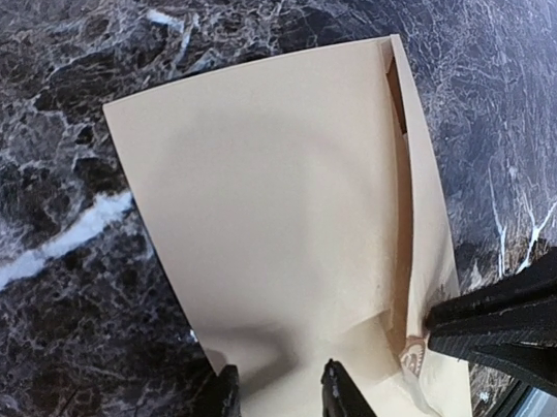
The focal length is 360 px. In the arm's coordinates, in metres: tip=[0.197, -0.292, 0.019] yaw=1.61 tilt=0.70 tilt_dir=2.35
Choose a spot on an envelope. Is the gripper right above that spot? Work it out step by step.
Envelope: pixel (281, 173)
Going straight down, the gripper lands at: (265, 365)
Offset right in the image: about 0.006 m
Offset up in the image: about 0.060 m
Image right, in the arm's axes = (cos(yaw), sin(yaw)) = (cos(1.61), sin(1.61)) = (-0.039, 0.999)
Image up, in the arm's axes = (-sin(yaw), cos(yaw)) = (-0.999, -0.039)
Move = offset right * image right + offset up * image up = 0.006 * (-0.039, 0.999) + 0.060 * (-0.999, -0.039) = (-0.060, 0.004) m
Target = tip + move = (0.197, -0.292) + (-0.060, 0.004) = (0.137, -0.288) m
Length of the move = sqrt((-0.060)^2 + 0.004^2) = 0.060 m
Lined up (within 0.02 m)? 0.060 >= 0.02, so no
